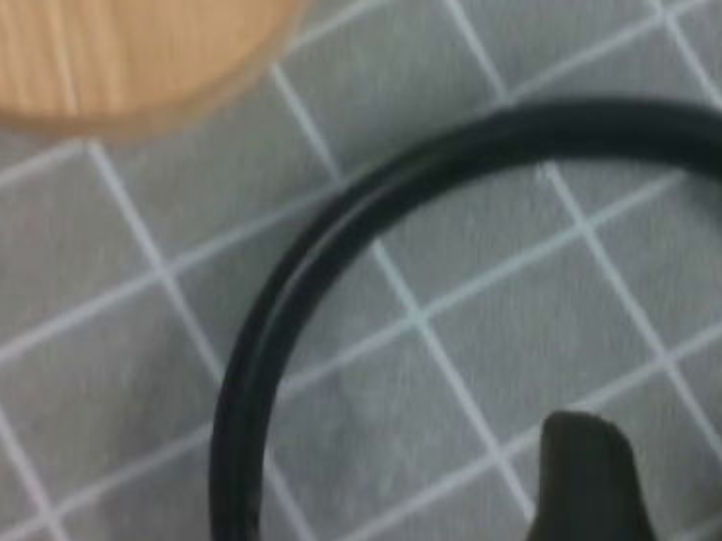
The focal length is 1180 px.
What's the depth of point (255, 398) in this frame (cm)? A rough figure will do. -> 24 centimetres
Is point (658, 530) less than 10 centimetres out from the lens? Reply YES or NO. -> NO
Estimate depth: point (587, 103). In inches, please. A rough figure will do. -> 10 inches
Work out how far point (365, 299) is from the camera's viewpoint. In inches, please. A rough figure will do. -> 10 inches
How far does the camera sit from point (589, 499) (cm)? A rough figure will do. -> 9 centimetres
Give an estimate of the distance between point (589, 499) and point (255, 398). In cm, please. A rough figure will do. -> 15 centimetres
